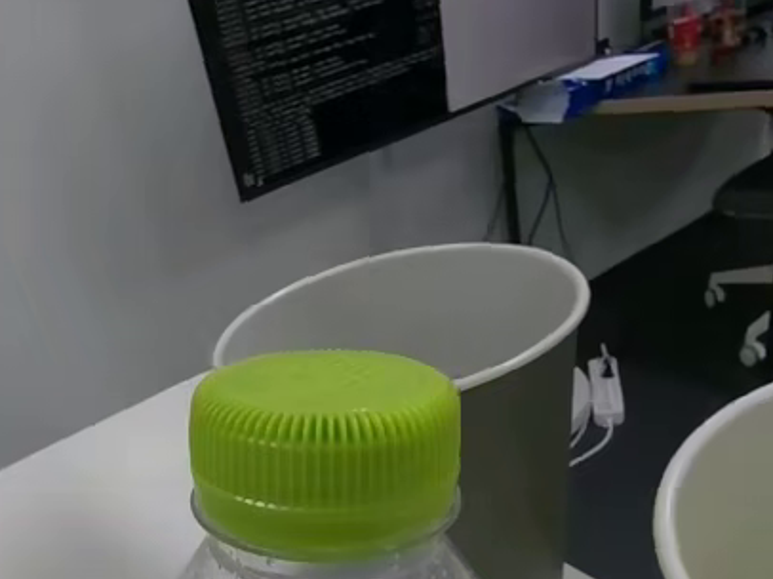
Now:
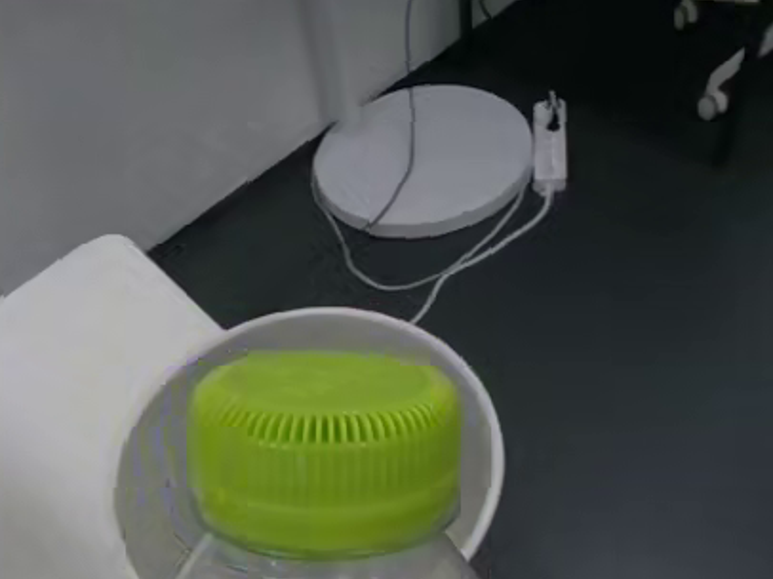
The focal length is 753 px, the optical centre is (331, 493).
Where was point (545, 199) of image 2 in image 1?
[607, 429]
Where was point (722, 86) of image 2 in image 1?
[759, 338]
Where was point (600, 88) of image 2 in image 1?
[647, 348]
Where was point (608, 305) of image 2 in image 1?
hidden
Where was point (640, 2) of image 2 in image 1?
[672, 291]
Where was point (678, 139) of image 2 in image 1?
[726, 381]
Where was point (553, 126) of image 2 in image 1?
[607, 375]
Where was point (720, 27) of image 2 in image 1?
[747, 302]
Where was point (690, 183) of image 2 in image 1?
hidden
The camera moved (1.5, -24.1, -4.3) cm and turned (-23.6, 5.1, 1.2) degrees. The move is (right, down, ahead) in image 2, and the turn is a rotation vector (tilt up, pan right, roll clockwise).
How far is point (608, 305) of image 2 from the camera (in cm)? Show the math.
Match in image 1: hidden, so can't triangulate
Depth: about 162.0 cm
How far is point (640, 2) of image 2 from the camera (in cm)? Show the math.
Match in image 1: (672, 291)
Lens distortion: too large to triangulate
Depth: about 216.9 cm
